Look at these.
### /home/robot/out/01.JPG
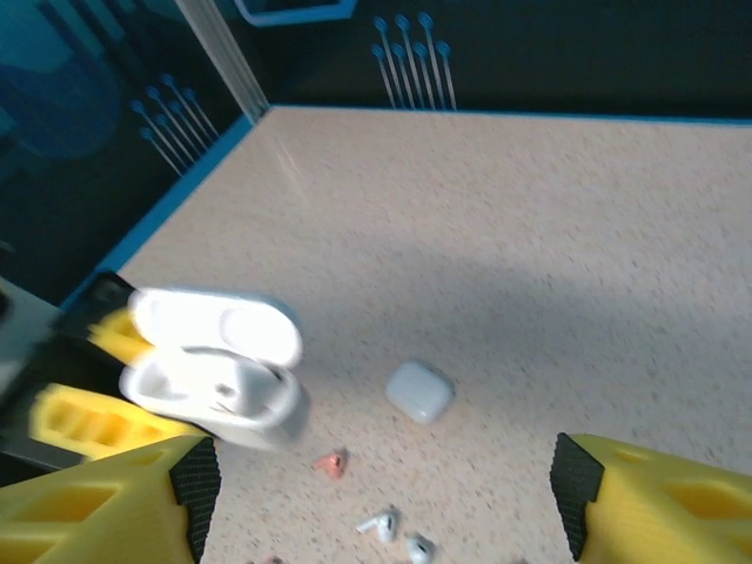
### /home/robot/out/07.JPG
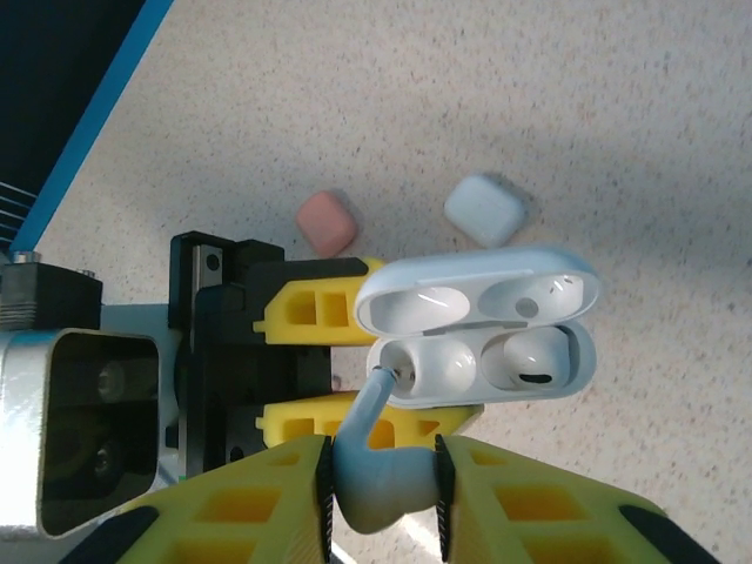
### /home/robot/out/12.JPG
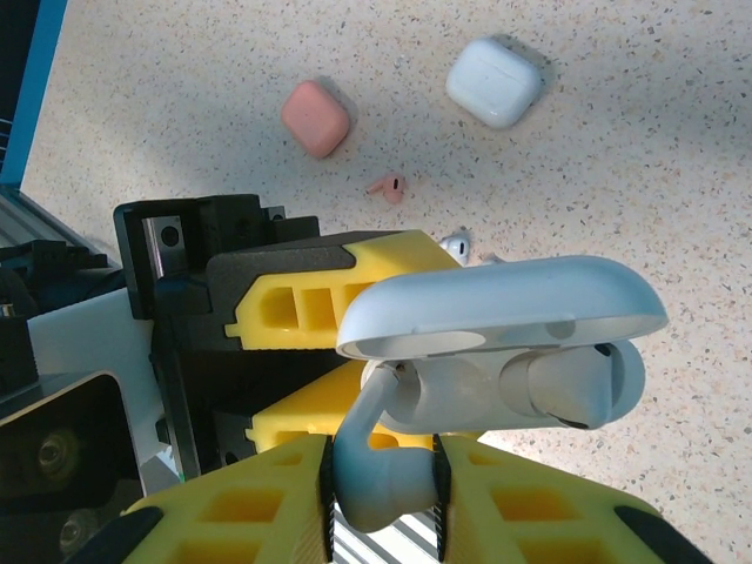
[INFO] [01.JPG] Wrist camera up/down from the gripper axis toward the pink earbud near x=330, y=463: Down
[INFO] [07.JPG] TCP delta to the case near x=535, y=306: Right by 4 cm, then up by 2 cm, then forward by 3 cm
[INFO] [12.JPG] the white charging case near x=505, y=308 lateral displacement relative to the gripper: Right by 2 cm
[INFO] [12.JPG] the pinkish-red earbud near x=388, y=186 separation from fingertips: 27 cm
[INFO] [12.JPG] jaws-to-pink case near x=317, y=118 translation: Left by 5 cm, then up by 3 cm, then forward by 31 cm
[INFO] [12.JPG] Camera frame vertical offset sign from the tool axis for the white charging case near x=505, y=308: Up
